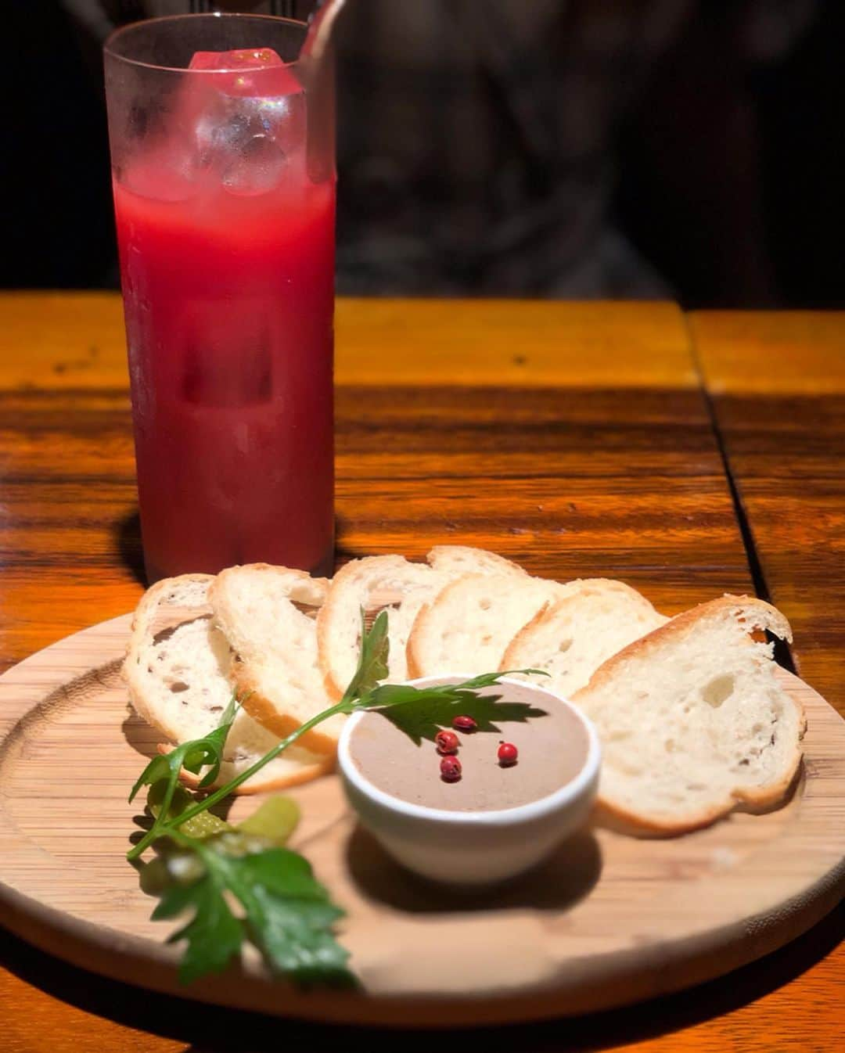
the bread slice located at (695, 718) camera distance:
21.4 inches
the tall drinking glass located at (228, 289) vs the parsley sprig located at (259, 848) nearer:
the parsley sprig
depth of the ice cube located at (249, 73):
22.3 inches
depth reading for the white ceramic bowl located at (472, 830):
18.5 inches
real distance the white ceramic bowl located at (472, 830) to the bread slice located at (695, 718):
3.8 inches
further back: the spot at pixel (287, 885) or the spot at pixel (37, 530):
the spot at pixel (37, 530)
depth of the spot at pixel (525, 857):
18.9 inches
